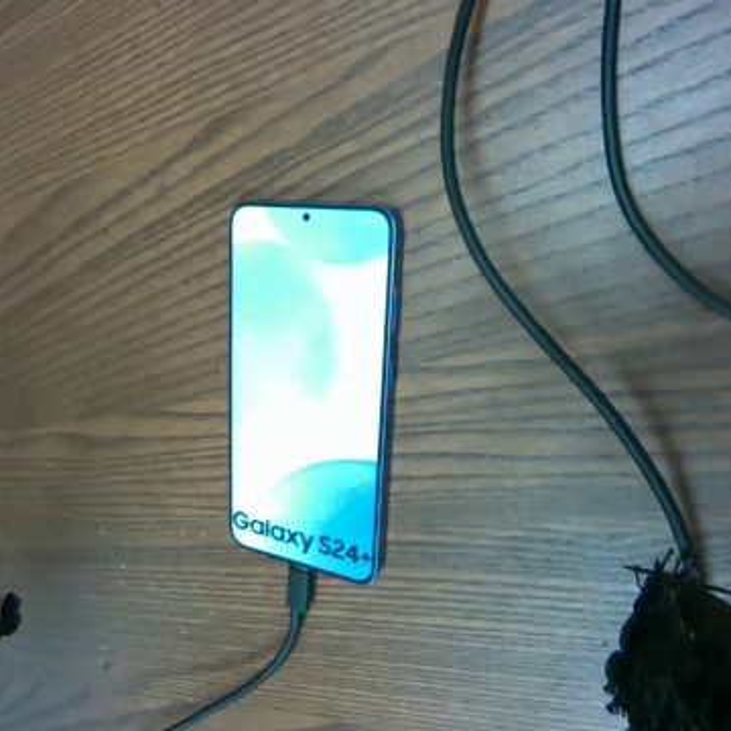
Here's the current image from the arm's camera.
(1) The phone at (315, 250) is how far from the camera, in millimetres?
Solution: 263
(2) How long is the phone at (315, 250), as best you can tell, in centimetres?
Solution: 15.8
